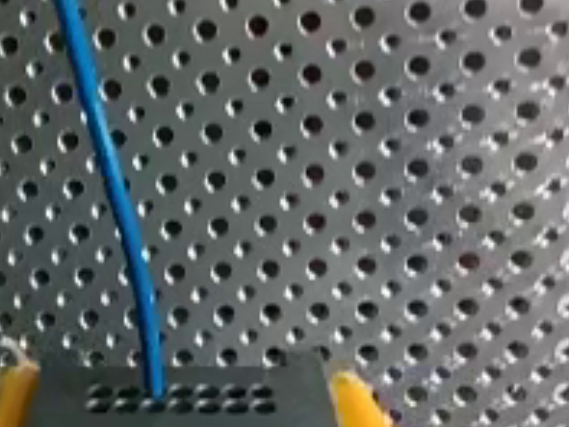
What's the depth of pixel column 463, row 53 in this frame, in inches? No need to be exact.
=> Approx. 14 inches
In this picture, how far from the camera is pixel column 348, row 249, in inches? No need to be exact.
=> Approx. 14 inches
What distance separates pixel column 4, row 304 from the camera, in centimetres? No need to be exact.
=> Approx. 37 centimetres
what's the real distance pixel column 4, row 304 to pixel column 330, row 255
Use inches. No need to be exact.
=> Approx. 6 inches
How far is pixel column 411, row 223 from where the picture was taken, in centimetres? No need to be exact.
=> Approx. 36 centimetres
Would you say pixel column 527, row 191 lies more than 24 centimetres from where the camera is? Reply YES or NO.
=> YES
